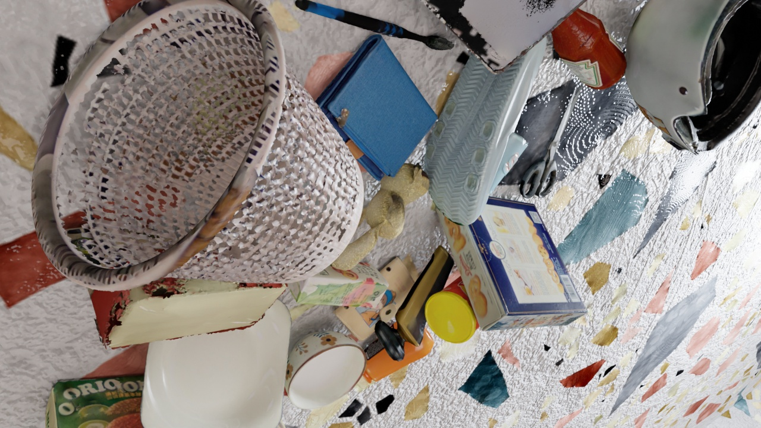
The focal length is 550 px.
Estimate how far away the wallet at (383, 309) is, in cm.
75.9
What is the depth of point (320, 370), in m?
0.700
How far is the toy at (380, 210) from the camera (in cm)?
64.2
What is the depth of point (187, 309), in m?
0.490
